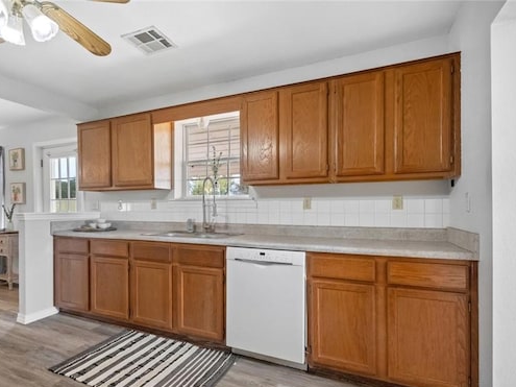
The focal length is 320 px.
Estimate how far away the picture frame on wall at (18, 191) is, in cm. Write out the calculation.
Endpoints: (18, 182), (18, 204)
Real span: about 34.3 cm
Span in the image = 204 - 182 = 22 px
Depth = focal length * real span / span in the image = 320 * 34.3 / 22 = 498.9 cm
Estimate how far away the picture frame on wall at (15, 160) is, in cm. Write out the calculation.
Endpoints: (16, 147), (16, 171)
Real span: about 35.9 cm
Span in the image = 171 - 147 = 24 px
Depth = focal length * real span / span in the image = 320 * 35.9 / 24 = 478.7 cm
